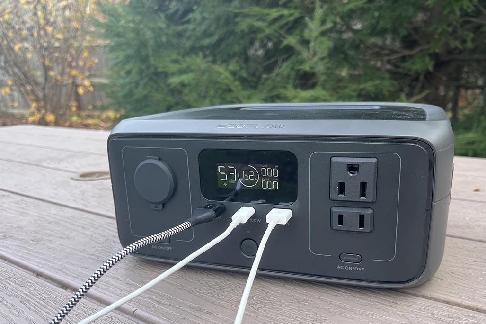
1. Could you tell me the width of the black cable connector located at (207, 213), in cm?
~1.4 centimeters
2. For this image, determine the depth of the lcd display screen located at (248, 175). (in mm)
~460 millimeters
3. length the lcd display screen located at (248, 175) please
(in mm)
~74 millimeters
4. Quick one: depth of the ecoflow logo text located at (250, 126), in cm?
~45.3 centimeters
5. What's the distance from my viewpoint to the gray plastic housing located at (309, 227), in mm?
~452 millimeters
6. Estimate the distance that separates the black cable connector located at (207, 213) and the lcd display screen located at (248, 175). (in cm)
~4.3 centimeters
